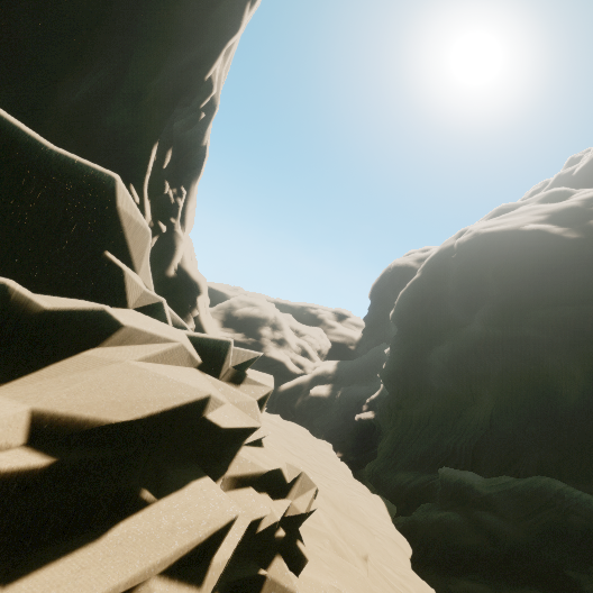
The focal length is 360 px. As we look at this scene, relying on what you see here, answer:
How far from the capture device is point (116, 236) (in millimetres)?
3178

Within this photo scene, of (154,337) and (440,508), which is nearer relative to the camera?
(154,337)

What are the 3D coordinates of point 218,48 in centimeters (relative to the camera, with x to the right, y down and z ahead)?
(-298, -948, 1389)

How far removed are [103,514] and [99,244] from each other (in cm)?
207

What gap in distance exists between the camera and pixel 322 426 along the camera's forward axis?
6400cm

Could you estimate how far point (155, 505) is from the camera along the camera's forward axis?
211cm

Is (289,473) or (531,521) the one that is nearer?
(289,473)

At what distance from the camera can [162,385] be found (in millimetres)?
2440

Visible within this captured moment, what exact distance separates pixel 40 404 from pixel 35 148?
1.82 m

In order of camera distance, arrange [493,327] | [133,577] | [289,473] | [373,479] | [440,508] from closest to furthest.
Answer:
[133,577]
[289,473]
[440,508]
[493,327]
[373,479]

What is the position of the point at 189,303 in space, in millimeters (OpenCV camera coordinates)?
(-7392, 519, 25041)

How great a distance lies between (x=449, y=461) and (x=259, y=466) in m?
31.1

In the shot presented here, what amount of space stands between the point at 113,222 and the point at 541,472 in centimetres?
2655

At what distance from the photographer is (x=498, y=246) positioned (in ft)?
108

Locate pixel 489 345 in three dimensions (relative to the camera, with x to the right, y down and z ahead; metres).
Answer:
(16.18, 4.12, 29.73)

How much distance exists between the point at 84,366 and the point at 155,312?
162 centimetres

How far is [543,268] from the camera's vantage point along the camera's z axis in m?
27.8

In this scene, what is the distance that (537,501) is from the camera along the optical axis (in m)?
17.3

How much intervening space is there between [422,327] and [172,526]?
45.0m

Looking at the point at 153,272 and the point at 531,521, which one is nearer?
the point at 531,521

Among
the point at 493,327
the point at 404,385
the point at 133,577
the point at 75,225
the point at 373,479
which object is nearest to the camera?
the point at 133,577

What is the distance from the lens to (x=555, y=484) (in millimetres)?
17575

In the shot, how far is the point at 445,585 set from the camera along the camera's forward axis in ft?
47.2
